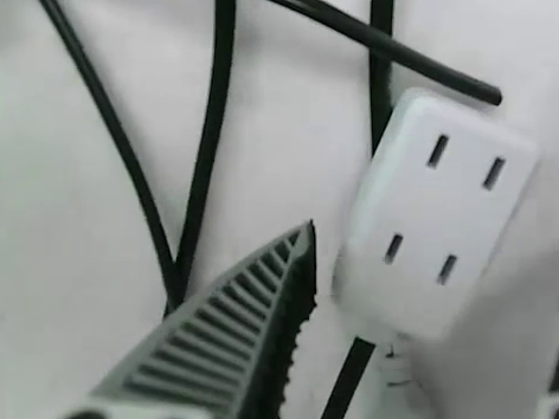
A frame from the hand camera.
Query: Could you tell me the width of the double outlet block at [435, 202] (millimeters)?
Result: Just about 34 mm.
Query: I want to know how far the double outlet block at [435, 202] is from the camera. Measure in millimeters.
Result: That's 121 mm.
